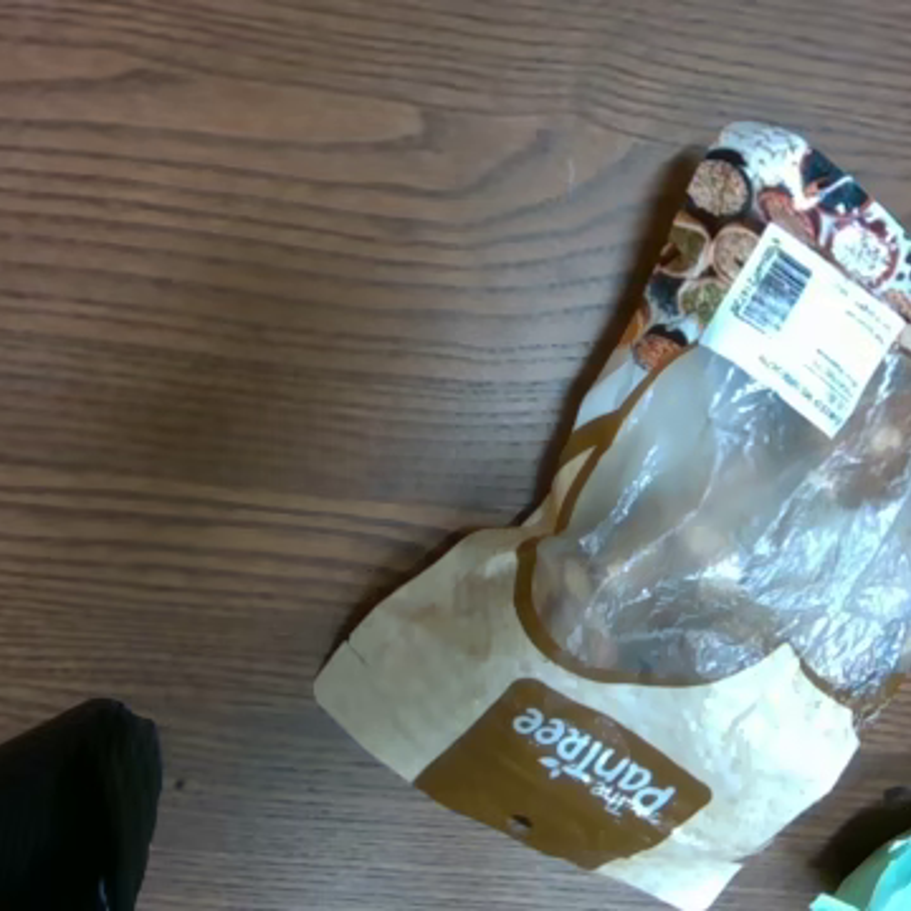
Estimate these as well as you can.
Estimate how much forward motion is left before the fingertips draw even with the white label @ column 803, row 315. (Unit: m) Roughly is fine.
around 0.14 m

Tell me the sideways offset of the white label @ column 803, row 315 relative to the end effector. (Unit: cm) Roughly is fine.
7 cm to the right

